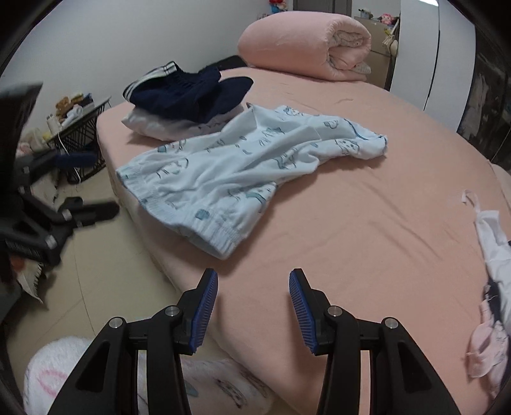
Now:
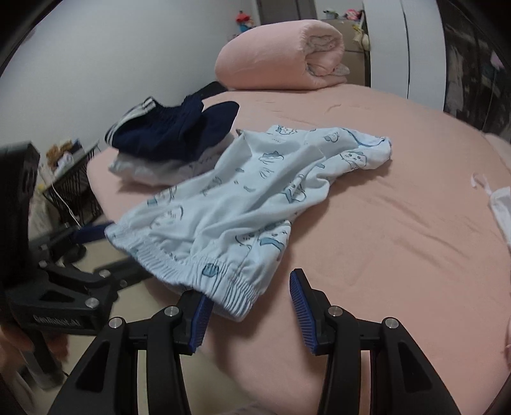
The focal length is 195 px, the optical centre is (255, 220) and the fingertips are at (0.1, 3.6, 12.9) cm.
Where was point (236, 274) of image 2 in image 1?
[223, 219]
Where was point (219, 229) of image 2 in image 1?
[215, 184]
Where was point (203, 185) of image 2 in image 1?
[208, 144]
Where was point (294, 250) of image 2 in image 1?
[276, 208]
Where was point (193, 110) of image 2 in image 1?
[211, 79]
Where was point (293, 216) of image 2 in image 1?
[280, 180]
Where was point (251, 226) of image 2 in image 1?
[242, 183]
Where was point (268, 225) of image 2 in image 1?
[257, 184]
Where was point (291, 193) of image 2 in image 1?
[282, 161]
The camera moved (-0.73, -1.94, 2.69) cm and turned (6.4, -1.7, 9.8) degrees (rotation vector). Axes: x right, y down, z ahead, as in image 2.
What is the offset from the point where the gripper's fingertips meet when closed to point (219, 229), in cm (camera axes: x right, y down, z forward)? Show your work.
In image 1: (215, 184)
Lens distortion: too large to triangulate
Estimated depth ≈ 13.6 cm
Right of the camera = (x - centre x) * depth / focal length = (219 - 255) * 13.6 / 195 = -2.5 cm
Down from the camera = (y - centre y) * depth / focal length = (229 - 220) * 13.6 / 195 = 0.6 cm
Offset = (right, down, depth) - fingertips = (-2.5, 0.6, 13.6) - (0.1, 3.6, 12.9) = (-2.6, -3.0, 0.7) cm
Would closing now pinch that exact spot? no
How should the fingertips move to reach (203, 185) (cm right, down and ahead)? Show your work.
In image 1: (208, 144)
Lens distortion: small
With the camera's turn undone = (208, 144) rotated by (-6.4, 1.7, -9.8) degrees = (206, 177)
Disparity in y = 177 - 185 = -8 px, too small to triangulate
Estimated depth ≈ 19.4 cm
Right of the camera ≈ -5.4 cm
Down from the camera ≈ -3.6 cm
Offset = (right, down, depth) - fingertips = (-5.4, -3.6, 19.4) - (0.1, 3.6, 12.9) = (-5.5, -7.2, 6.5) cm
Would closing now pinch that exact spot? no
